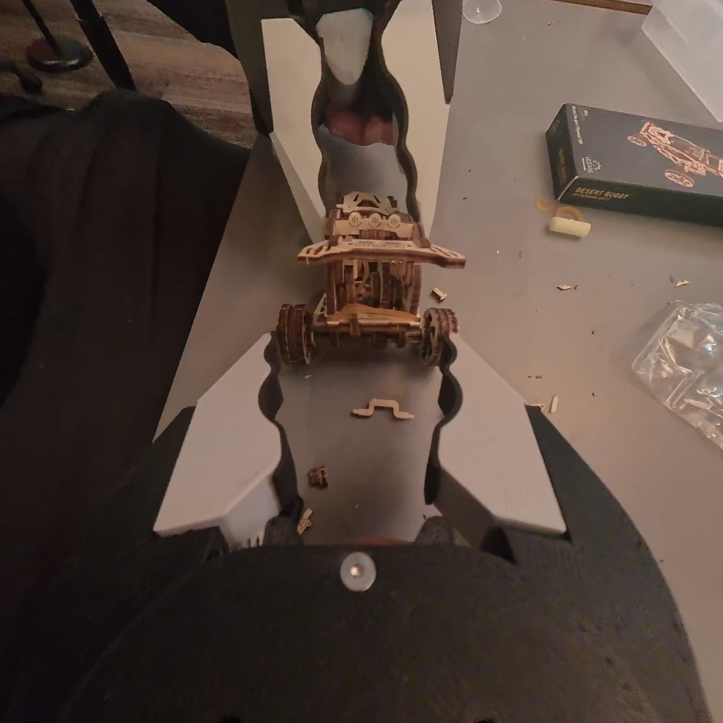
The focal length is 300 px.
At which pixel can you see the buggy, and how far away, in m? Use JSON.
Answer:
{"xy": [368, 297], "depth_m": 0.154}

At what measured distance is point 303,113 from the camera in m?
0.141

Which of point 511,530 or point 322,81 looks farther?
point 322,81

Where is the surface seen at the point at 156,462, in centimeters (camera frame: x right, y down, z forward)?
(-4.8, 2.4, 7.1)

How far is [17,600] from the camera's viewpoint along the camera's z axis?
124 mm

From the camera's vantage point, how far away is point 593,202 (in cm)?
23.7

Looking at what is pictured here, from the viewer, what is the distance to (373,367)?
176 mm

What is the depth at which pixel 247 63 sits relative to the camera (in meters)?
0.135

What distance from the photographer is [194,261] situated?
0.643 ft

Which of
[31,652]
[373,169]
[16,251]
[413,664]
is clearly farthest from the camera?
[373,169]

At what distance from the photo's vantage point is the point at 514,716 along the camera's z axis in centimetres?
3.7

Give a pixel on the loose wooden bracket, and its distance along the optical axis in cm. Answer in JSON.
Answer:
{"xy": [383, 403], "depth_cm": 16.4}

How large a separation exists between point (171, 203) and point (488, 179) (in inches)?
9.51

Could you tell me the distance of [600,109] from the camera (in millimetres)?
253

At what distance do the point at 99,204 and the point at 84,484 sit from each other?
176mm

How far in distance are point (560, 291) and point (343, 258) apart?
168 millimetres

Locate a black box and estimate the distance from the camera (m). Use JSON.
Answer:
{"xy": [641, 172], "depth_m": 0.224}

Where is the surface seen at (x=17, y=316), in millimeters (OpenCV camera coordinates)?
(-184, -24, 162)

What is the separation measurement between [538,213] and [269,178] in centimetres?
20.8
